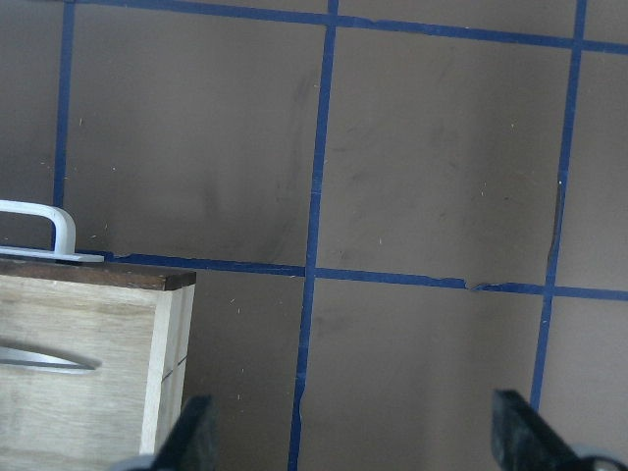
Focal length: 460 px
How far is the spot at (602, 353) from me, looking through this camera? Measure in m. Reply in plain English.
The camera is separated from the spot at (602, 353) by 0.461 m.
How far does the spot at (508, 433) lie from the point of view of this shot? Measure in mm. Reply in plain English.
Looking through the camera, the spot at (508, 433) is about 132 mm away.
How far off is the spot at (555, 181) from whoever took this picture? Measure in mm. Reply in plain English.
Along the camera's viewing axis, the spot at (555, 181) is 445 mm out.
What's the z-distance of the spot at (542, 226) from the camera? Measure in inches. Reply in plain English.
The camera is separated from the spot at (542, 226) by 17.6 in.
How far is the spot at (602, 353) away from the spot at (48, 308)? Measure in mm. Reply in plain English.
The segment joining the spot at (602, 353) and the spot at (48, 308) has a length of 507 mm.
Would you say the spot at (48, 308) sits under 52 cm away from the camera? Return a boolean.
True
